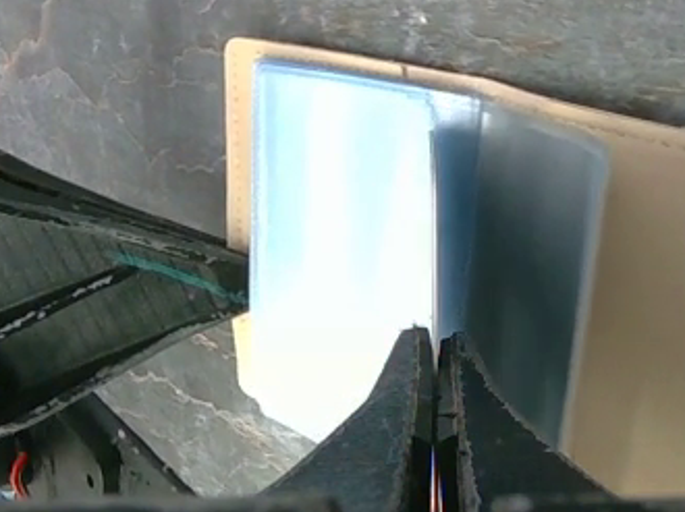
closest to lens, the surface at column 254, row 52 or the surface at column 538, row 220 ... The surface at column 538, row 220
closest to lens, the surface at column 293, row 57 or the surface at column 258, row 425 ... The surface at column 293, row 57
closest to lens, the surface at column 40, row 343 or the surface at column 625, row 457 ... The surface at column 625, row 457
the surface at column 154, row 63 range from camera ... 26.6 centimetres
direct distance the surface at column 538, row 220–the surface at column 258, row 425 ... 14.2 centimetres
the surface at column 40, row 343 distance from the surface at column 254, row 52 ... 9.4 centimetres
